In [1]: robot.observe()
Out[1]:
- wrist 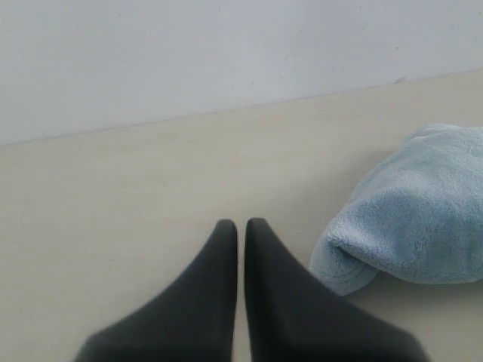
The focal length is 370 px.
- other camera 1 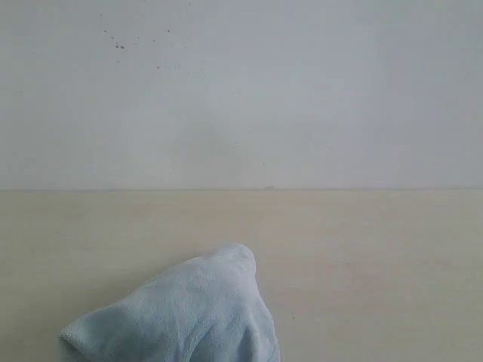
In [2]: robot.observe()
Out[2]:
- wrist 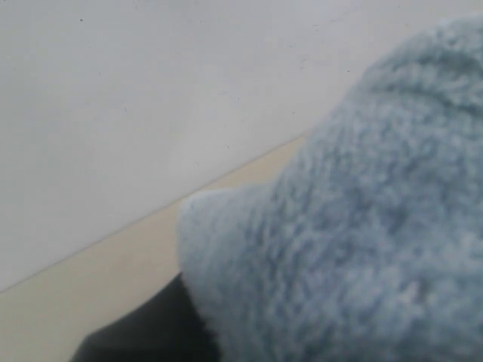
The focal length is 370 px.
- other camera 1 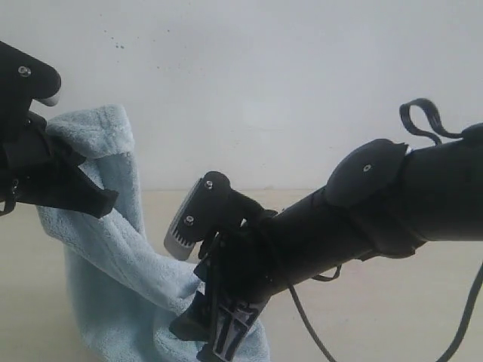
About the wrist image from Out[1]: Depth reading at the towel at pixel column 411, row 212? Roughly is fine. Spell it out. two hundred seventy-four millimetres
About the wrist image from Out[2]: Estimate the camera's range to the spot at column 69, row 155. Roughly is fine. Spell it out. five hundred thirteen millimetres
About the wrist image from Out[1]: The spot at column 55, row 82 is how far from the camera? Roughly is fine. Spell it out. six hundred forty-four millimetres
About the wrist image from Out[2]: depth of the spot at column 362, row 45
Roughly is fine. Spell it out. five hundred thirty-two millimetres
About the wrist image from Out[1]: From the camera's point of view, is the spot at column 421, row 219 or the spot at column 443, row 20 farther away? the spot at column 443, row 20
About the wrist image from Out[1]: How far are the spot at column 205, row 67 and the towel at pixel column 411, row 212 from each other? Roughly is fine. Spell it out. four hundred seventy-three millimetres
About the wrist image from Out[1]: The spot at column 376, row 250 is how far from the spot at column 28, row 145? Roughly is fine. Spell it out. six hundred thirty-five millimetres
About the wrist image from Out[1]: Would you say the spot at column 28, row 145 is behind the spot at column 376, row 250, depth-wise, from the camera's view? yes
